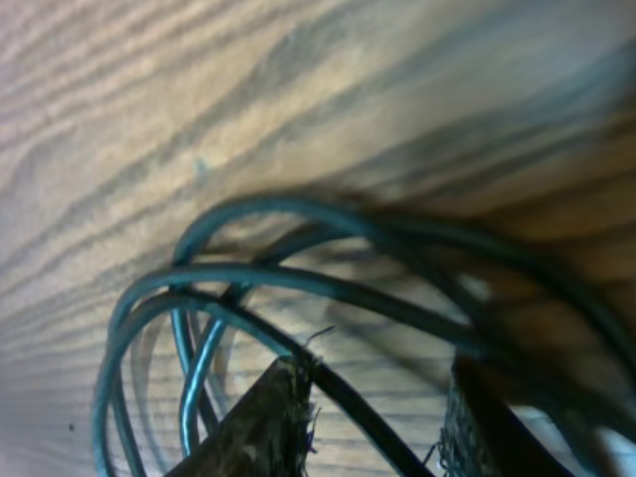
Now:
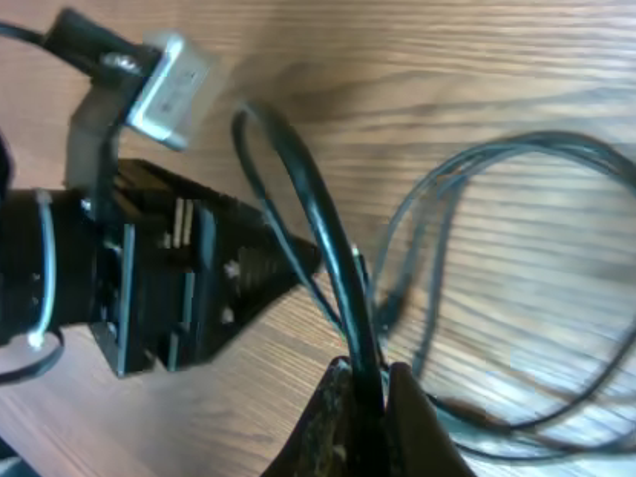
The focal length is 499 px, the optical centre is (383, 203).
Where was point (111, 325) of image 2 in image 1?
moved
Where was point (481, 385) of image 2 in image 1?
out of view
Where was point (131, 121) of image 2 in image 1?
out of view
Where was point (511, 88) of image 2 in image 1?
[157, 113]
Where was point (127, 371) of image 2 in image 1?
out of view
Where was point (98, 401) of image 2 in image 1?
out of view
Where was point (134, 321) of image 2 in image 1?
out of view
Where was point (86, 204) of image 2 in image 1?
out of view
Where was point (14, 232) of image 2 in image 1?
out of view
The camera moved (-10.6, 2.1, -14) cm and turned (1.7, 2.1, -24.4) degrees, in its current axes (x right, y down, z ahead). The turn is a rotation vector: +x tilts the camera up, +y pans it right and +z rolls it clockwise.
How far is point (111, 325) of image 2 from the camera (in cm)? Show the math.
Same point in image 1: it moved, so can't triangulate
Depth by eye ~ 19.5 cm
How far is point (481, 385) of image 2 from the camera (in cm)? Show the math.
Same point in image 1: out of view, so can't triangulate
Depth by eye ~ 28.0 cm
